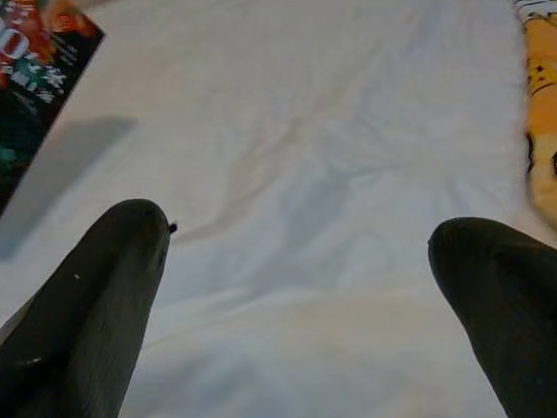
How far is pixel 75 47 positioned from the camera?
14.06 inches

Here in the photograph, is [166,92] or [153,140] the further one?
[166,92]

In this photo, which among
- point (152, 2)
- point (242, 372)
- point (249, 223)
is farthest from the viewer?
point (152, 2)

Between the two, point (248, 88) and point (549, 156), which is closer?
point (549, 156)

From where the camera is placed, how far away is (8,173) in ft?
1.024

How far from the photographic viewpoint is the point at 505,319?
7.8 cm

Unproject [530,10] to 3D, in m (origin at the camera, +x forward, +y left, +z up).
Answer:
(0.623, -0.375, 0.295)

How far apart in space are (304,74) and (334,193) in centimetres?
23.8

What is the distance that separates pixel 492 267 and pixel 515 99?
41.9cm

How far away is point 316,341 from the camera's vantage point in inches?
8.83

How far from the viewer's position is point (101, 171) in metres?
0.365

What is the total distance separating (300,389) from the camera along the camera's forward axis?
207 millimetres

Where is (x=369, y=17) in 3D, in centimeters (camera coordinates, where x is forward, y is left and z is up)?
(66.3, -14.5, 30.7)

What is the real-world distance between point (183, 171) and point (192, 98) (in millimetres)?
146

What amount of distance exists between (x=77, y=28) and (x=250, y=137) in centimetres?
17.9

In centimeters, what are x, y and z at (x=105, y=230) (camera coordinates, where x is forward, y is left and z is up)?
(8.3, 3.4, -0.4)

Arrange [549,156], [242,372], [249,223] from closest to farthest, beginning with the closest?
[242,372]
[249,223]
[549,156]

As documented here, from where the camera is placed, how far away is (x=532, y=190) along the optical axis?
0.305 m

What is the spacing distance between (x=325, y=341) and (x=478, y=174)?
200 mm

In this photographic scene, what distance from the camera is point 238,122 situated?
424mm

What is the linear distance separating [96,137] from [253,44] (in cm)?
28.3

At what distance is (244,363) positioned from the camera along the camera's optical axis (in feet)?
0.704

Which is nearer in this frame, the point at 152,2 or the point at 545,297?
the point at 545,297
